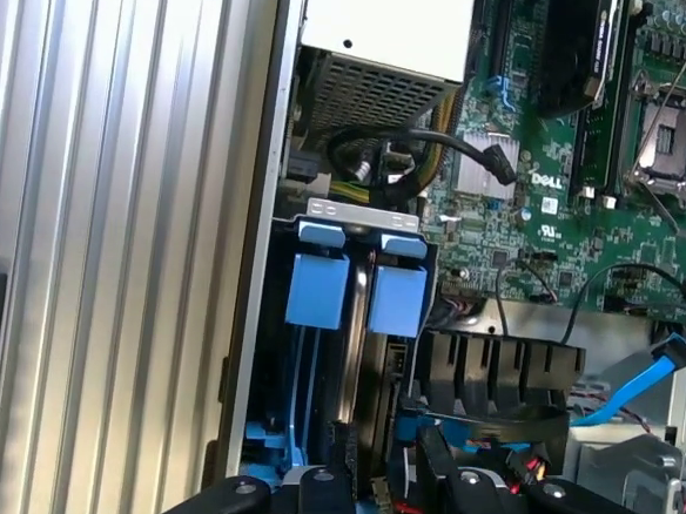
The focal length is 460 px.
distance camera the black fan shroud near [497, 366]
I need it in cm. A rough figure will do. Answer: The photo places the black fan shroud near [497, 366] at a depth of 26 cm.
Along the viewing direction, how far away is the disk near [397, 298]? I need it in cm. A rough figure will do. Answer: Along the camera's viewing axis, the disk near [397, 298] is 18 cm out.
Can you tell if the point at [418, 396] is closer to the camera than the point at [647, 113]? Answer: Yes
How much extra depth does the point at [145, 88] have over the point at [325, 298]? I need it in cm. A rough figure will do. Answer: With the point at [325, 298] set to zero depth, the point at [145, 88] sits at 14 cm.
